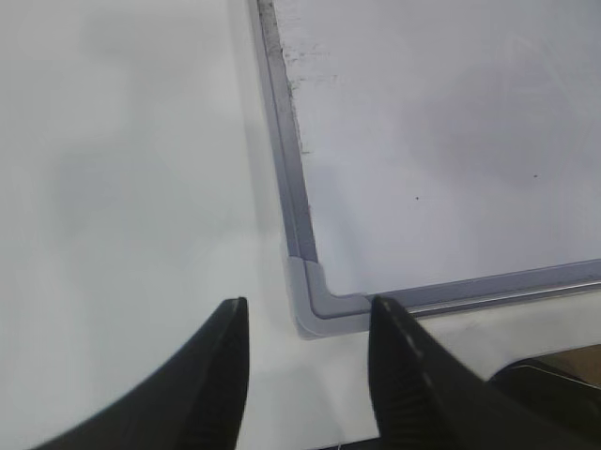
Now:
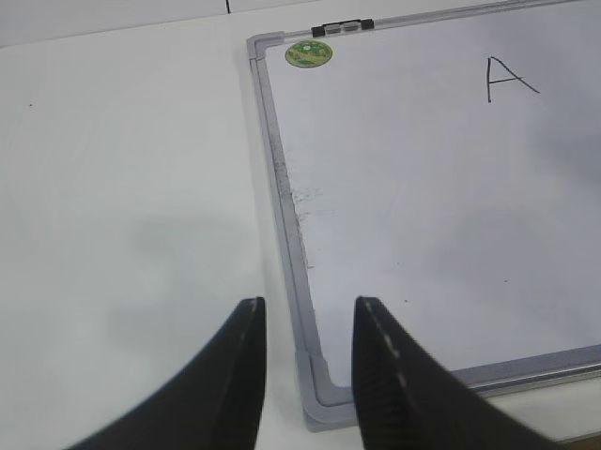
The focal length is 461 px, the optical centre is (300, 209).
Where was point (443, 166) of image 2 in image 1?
[477, 18]
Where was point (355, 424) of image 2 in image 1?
[352, 333]
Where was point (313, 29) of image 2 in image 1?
out of view
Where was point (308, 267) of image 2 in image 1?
[302, 153]
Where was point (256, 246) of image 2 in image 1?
[239, 121]
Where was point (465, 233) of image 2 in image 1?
[494, 113]
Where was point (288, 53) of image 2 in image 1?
out of view
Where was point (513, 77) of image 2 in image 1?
out of view
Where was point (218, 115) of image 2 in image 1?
out of view
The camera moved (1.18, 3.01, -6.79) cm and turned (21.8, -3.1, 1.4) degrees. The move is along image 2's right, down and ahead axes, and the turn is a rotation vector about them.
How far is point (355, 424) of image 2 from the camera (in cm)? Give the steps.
Match in image 1: (352, 333)
Lens distortion: small
Corrected for the turn = (352, 333) rotated by (-21.8, 3.1, -1.4) degrees = (397, 555)
Disparity in y = 555 - 424 = 131 px
Pixels from centre = 555 - 209 = 346 px
Depth = (focal length * move down - pixels from centre * move ahead) / disparity = (461 * 3.01 - 346 * (-6.79)) / 131 = (1387.61 - (-2349.34)) / 131 = 3736.95 / 131 = 28.5 cm
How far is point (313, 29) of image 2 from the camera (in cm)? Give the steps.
Match in image 1: out of view, so can't triangulate
Estimated depth: about 55.7 cm
